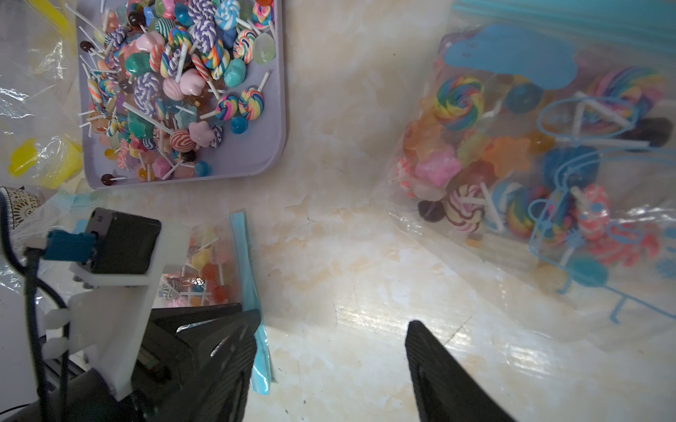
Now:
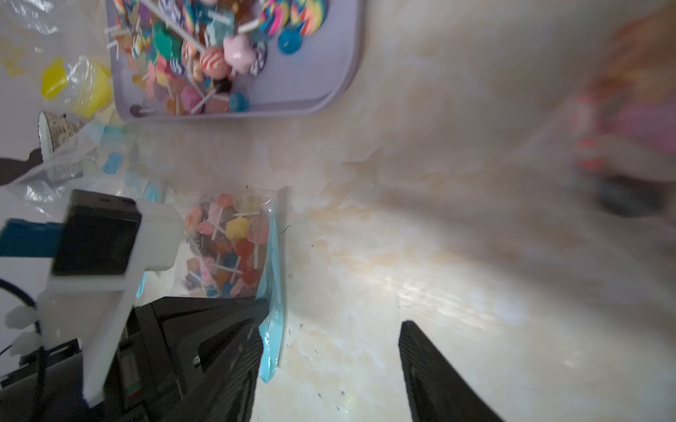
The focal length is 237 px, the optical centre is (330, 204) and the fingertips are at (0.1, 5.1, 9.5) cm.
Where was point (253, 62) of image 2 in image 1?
[213, 139]
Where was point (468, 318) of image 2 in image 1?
[379, 307]
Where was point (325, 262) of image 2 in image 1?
[280, 287]
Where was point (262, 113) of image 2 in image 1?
[222, 175]
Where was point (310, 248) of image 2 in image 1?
[267, 277]
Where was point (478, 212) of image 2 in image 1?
[372, 231]
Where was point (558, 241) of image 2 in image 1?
[414, 243]
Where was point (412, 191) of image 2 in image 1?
[332, 222]
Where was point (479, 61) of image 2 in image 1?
[358, 136]
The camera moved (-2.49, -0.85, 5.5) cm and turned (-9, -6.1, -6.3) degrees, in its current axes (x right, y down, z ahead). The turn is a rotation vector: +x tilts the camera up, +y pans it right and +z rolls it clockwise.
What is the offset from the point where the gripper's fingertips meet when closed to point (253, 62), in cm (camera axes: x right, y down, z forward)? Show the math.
Same point in image 1: (213, 139)
Lens distortion: small, but non-square pixels can throw off triangulation
Depth ≈ 18.0 cm
Right of the camera ≈ -5.8 cm
Down from the camera ≈ -10.1 cm
From the fingertips = (right, down, depth) − fingertips = (-5.8, -10.1, 18.0) − (0.1, 5.1, 9.5) = (-5.9, -15.2, 8.5) cm
Between the fingers? no
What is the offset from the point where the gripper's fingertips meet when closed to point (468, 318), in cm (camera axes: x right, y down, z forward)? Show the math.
Same point in image 1: (379, 307)
Lens distortion: small
Corrected for the turn = (379, 307) rotated by (9, 6.1, 6.3) degrees = (393, 273)
Disparity in x = 393 − 468 = -75 px
Pixels from centre = 393 − 330 = 63 px
Depth = (focal length × move right − pixels from centre × move ahead) / disparity = (237 × (-2.49) − 63 × 5.5) / (-75) = (-590.13 − 346.5) / (-75) = -936.63 / (-75) = 12.5 cm
Right of the camera ≈ 7.3 cm
Down from the camera ≈ 5.6 cm
From the fingertips = (right, down, depth) − fingertips = (7.3, 5.6, 12.5) − (0.1, 5.1, 9.5) = (7.2, 0.5, 3.0) cm
Between the fingers? no
